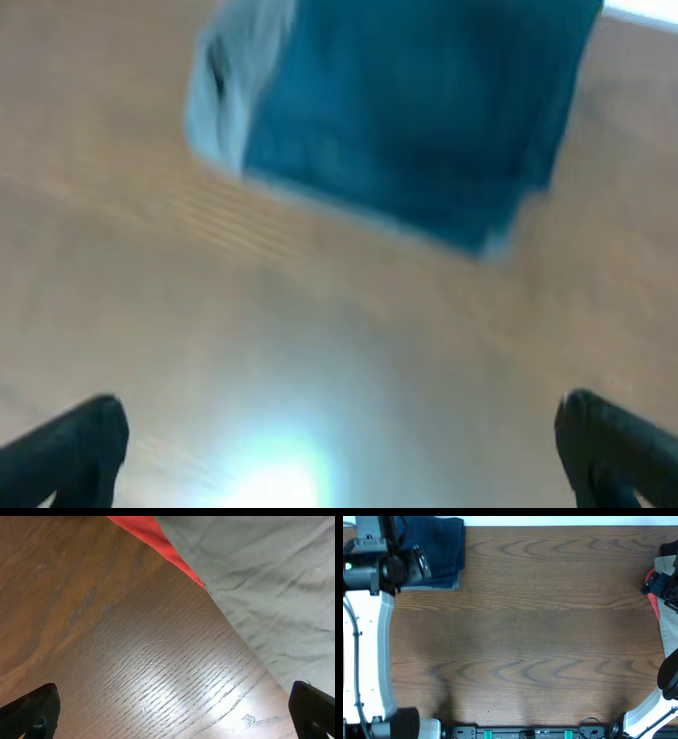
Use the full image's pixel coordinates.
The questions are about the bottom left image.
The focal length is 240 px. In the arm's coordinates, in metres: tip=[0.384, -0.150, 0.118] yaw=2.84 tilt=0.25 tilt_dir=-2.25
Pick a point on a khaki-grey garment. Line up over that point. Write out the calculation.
Khaki-grey garment: at (305, 581)
Where the gripper would land: (160, 627)
Offset right in the image ≈ 0.125 m
Offset up in the image ≈ 0.044 m
Image right, in the arm's axes = (cos(yaw), sin(yaw)) = (cos(2.84), sin(2.84)) = (-0.955, 0.297)
Image up, in the arm's axes = (-sin(yaw), cos(yaw)) = (-0.297, -0.955)
Move = offset right * image right + offset up * image up = 0.125 * (-0.955, 0.297) + 0.044 * (-0.297, -0.955) = (-0.132, -0.005) m
Target = tip + move = (0.384, -0.150) + (-0.132, -0.005) = (0.252, -0.155) m
Length of the move = sqrt((-0.132)^2 + (-0.005)^2) = 0.132 m
Lined up to begin with (within 0.02 m)? 0.132 >= 0.02, so no
